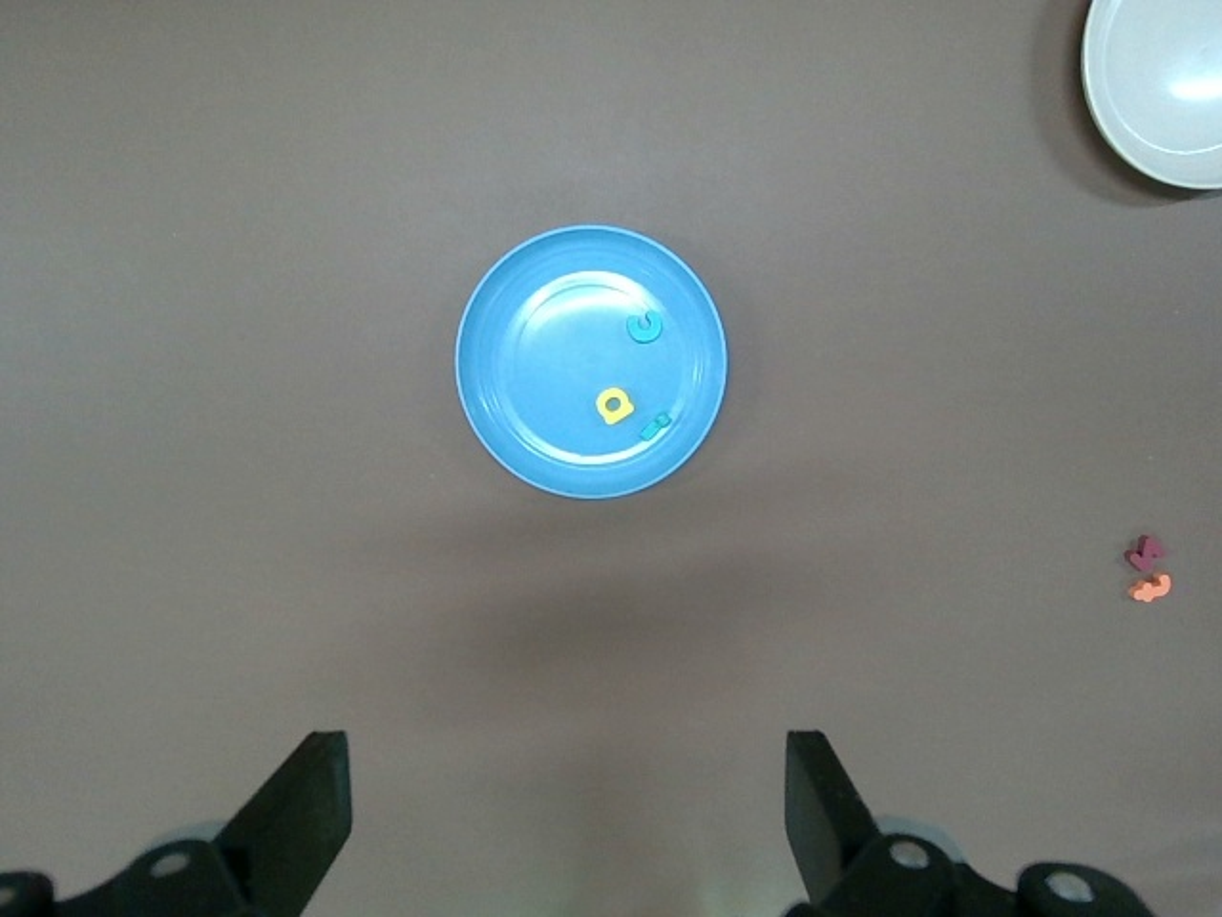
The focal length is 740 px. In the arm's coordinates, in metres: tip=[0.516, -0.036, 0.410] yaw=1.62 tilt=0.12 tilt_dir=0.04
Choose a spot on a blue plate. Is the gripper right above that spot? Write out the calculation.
Blue plate: at (526, 373)
Where the gripper would land: (603, 434)
Error right in the picture ≈ -0.058 m
Error up in the picture ≈ 0.048 m
Picture right, in the arm's axes = (cos(yaw), sin(yaw)) = (cos(1.62), sin(1.62)) = (-0.049, 0.999)
Picture up, in the arm's axes = (-sin(yaw), cos(yaw)) = (-0.999, -0.049)
Move = error right * picture right + error up * picture up = -0.058 * (-0.049, 0.999) + 0.048 * (-0.999, -0.049) = (-0.045, -0.060) m
Goal = tip + move = (0.516, -0.036) + (-0.045, -0.060) = (0.471, -0.096) m
Distance to move = sqrt((-0.045)^2 + (-0.060)^2) = 0.075 m
Lined up (within 0.02 m)? 0.075 >= 0.02, so no
